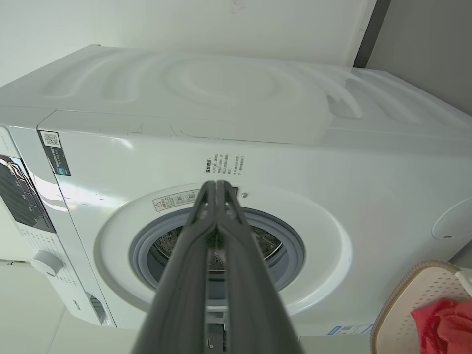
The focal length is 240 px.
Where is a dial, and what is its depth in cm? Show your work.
Position in the image: (46, 263)
Opposite edges: (34, 256), (60, 270)
Size in the image = sqrt((60 - 34)^2 + (270 - 256)^2) = 30 px
True size ≈ 5.4 cm
Distance = focal length * true size / size in the image = 240 * 5.4 / 30 = 43.2 cm
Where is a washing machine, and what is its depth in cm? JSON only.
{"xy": [245, 98], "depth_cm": 41.6}
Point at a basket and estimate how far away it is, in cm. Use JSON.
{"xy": [421, 289], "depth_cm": 42.9}
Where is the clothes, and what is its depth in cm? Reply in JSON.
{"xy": [451, 319], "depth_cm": 39.2}
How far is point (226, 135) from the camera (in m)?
0.300
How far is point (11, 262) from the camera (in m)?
1.371
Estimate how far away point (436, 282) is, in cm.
41.3
